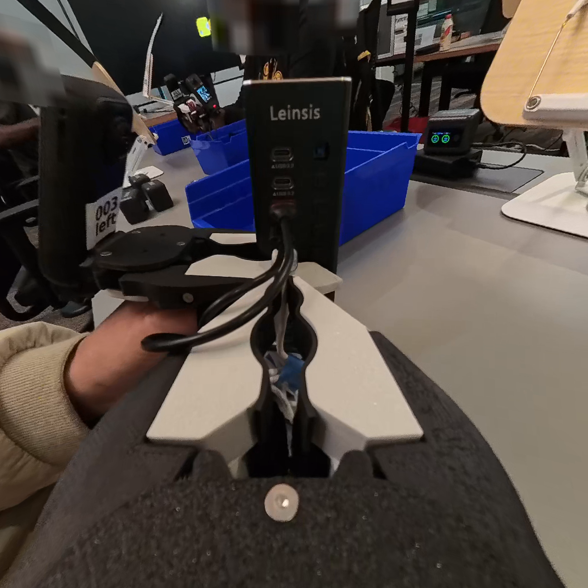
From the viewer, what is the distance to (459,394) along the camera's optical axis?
0.723 ft

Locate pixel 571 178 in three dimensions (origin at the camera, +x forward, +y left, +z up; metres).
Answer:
(0.430, -0.400, 0.165)

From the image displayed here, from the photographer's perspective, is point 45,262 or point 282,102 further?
point 45,262

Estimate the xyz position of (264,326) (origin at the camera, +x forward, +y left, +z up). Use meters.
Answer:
(0.100, 0.011, -0.012)

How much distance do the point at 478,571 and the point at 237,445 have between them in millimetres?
49

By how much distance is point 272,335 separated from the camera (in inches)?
4.32

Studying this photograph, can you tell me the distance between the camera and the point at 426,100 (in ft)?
8.78

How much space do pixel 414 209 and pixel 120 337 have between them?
0.44m

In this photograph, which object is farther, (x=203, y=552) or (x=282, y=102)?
(x=282, y=102)

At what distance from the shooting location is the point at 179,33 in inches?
117.52

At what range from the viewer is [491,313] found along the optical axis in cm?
27.5

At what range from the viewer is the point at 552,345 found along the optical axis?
0.782 feet

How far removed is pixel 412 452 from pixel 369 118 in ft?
4.87

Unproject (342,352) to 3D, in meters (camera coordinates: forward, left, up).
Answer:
(0.086, -0.015, -0.018)

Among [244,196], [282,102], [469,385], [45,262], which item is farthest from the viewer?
[244,196]

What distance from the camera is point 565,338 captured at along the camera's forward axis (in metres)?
0.24

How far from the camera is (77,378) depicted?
0.18 m

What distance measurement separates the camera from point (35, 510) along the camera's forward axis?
21.7cm

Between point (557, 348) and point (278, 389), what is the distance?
0.755 ft

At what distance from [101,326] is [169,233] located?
0.08m

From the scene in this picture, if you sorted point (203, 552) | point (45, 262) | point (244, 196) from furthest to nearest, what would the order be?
1. point (244, 196)
2. point (45, 262)
3. point (203, 552)

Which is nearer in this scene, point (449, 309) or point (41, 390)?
point (41, 390)

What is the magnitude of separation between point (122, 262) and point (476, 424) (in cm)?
25.5
